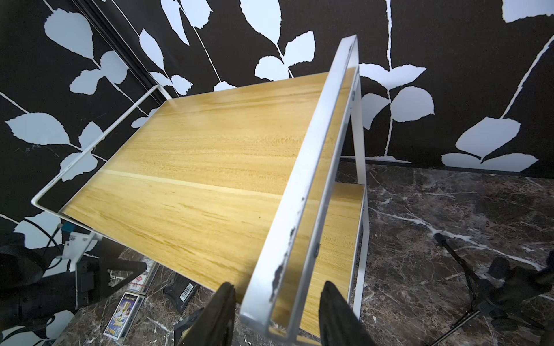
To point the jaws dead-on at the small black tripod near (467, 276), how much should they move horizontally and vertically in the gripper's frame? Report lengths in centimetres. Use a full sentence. The in-plane displacement from the gripper axis to the small black tripod near (467, 276) amounts to 29.4 centimetres right and 16.9 centimetres down.
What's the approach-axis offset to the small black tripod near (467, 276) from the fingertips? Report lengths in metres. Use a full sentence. Along the gripper's pointing direction, the small black tripod near (467, 276) lies ahead of the fingertips by 0.142 metres.
